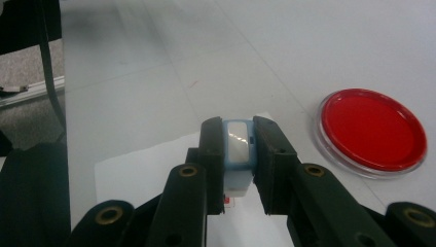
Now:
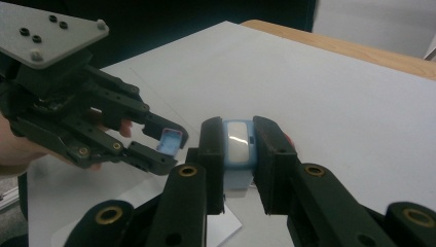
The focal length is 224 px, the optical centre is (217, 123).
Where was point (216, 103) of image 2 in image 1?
[306, 47]
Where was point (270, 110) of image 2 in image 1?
[382, 76]
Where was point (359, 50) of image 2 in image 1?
out of view
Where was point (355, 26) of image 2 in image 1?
out of view
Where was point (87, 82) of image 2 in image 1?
moved
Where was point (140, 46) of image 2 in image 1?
out of view
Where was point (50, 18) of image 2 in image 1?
moved
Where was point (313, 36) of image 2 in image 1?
out of view
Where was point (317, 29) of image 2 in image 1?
out of view
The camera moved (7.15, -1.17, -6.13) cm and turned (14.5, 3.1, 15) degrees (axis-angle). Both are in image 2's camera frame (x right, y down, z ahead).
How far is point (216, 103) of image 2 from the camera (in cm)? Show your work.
In image 1: (306, 47)
Lens distortion: small
Corrected for the turn = (306, 47) rotated by (-14.5, -3.1, -15) degrees = (274, 90)
Disparity in x = 274 - 216 = 58 px
Pixels from centre = 274 - 217 = 57 px
Depth = (focal length * move right - pixels from centre * move ahead) / disparity = (224 * 7.15 - 57 * (-6.13)) / 58 = (1601.6 - (-349.41)) / 58 = 1951.01 / 58 = 33.6 cm
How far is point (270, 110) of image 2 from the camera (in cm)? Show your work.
In image 1: (382, 76)
Lens distortion: small
Corrected for the turn = (382, 76) rotated by (-14.5, -3.1, -15) degrees = (349, 97)
Disparity in x = 349 - 270 = 79 px
Pixels from centre = 349 - 217 = 132 px
Depth = (focal length * move right - pixels from centre * move ahead) / disparity = (224 * 7.15 - 132 * (-6.13)) / 79 = (1601.6 - (-809.16)) / 79 = 2410.76 / 79 = 30.5 cm
